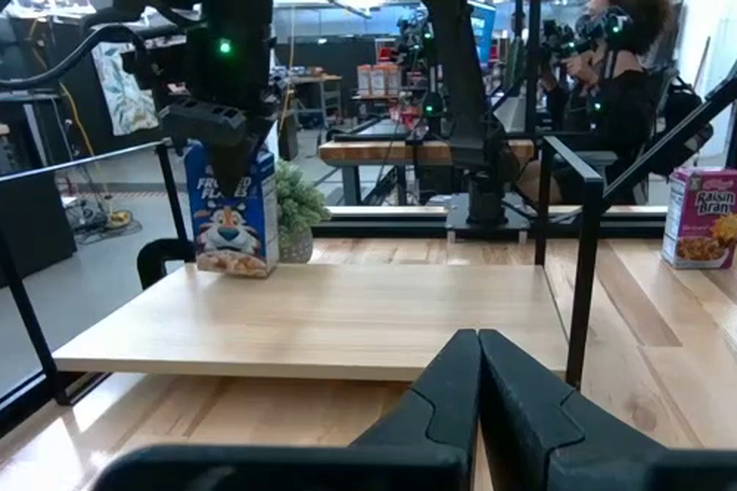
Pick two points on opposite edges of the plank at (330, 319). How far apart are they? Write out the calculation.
Real size ≈ 40.6 cm
Endpoints: (83, 332), (556, 309)
Size in the image = √((556 − 83)² + (332 − 309)²) = 474 px
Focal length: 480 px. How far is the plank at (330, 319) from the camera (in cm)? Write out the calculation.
Distance = focal length × real size / size in the image = 480 × 40.6 / 474 = 41.1 cm
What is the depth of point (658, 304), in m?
0.52
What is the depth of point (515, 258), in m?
0.66
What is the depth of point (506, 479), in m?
0.08
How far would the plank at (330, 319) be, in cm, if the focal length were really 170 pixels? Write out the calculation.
Distance = focal length × real size / size in the image = 170 × 40.6 / 474 = 14.6 cm
